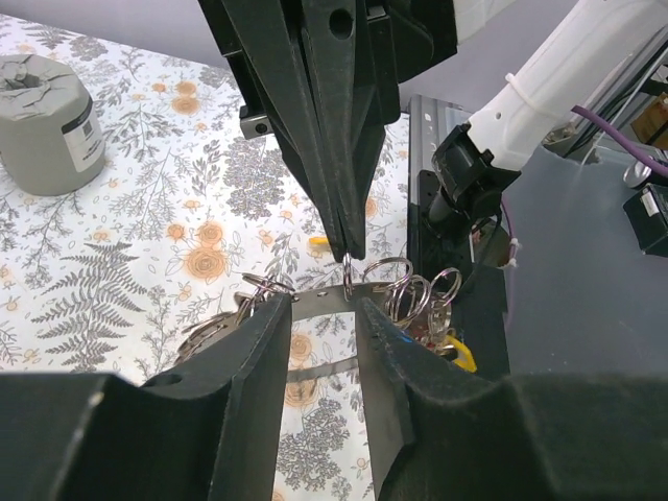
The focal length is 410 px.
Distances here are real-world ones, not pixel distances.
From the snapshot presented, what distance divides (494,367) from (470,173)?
21.7 cm

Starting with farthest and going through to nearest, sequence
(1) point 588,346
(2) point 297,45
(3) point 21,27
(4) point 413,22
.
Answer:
(3) point 21,27 → (1) point 588,346 → (4) point 413,22 → (2) point 297,45

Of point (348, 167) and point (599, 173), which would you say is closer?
point (348, 167)

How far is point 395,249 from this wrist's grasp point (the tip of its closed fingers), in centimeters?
38.7

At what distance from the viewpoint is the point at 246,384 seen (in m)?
0.073

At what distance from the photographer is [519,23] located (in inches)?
24.11

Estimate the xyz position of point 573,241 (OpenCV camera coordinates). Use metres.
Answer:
(0.365, -0.019, 0.598)

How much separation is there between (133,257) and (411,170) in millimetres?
401

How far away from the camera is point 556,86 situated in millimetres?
361

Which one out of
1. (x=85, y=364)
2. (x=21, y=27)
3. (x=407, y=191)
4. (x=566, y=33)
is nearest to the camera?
(x=566, y=33)

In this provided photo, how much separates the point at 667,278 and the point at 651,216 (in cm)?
9.3

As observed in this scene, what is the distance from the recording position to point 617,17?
31.5 cm

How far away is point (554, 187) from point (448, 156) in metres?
0.311

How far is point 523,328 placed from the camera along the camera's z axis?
495 mm

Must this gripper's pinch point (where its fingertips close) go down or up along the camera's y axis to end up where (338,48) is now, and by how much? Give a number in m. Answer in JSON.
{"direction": "up", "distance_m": 0.089}

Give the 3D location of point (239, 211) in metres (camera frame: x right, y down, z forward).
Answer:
(-0.108, -0.054, 0.513)

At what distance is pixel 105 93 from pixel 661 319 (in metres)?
0.838

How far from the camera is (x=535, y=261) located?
0.562 metres

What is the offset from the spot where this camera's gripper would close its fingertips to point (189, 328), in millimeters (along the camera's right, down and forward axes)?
(-138, 57, 267)

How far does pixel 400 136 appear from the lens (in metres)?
0.660

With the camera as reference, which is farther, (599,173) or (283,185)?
(599,173)

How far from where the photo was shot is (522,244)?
0.574m

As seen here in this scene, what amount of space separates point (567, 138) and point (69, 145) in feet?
2.454

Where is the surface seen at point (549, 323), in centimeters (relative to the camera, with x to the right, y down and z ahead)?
(27.9, 8.6, 50.6)

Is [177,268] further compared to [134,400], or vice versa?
[177,268]

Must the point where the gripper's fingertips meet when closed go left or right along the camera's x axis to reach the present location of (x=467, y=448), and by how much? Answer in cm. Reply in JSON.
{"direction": "right", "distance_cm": 1.6}

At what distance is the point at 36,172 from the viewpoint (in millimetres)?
443
